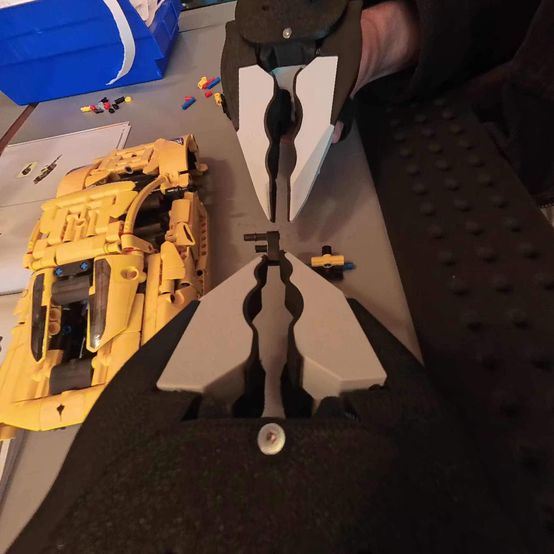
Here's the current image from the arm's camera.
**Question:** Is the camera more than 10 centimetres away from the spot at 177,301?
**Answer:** yep

